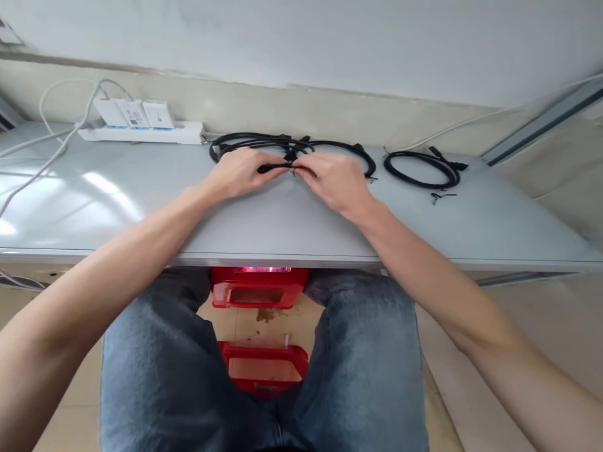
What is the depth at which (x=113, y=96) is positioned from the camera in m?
0.301

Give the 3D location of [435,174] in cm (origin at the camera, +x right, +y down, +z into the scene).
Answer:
(28.3, -14.9, 48.3)

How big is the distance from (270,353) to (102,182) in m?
0.926

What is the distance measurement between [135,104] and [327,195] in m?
0.408

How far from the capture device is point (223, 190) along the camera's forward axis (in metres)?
0.256

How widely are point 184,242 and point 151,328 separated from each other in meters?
0.182

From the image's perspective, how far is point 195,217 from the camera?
0.239 metres

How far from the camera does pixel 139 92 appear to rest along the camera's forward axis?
0.348m

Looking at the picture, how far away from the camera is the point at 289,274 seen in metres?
0.570

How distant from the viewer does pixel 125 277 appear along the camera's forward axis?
6.81 inches

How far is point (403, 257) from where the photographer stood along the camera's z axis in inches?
11.04

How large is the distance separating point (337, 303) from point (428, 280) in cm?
18.9

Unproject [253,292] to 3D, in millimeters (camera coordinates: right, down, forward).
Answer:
(-207, 380, 832)

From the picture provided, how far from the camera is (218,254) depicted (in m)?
0.263

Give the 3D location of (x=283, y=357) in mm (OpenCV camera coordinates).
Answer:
(-64, 595, 681)

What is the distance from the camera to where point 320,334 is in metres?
0.425
